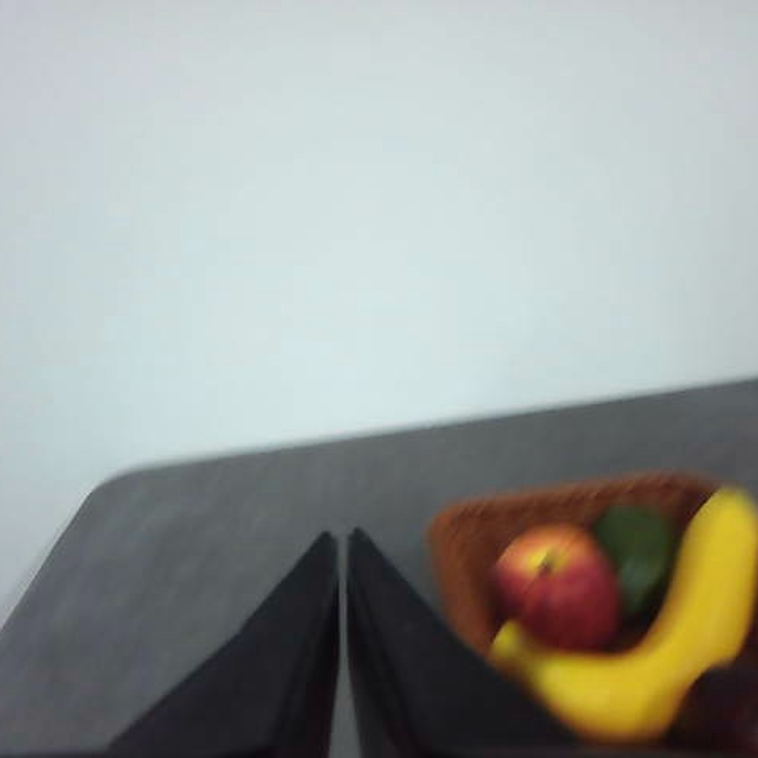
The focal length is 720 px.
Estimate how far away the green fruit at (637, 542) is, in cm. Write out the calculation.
True span: about 6.2 cm
Endpoints: (624, 505), (657, 599)
Apparent span = sqrt((657 - 624)^2 + (599 - 505)^2) = 100 px
Depth = focal length * true span / apparent span = 720 * 6.2 / 100 = 44.6 cm
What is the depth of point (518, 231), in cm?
69.8
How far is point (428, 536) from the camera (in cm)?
46.3
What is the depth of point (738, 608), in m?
0.365
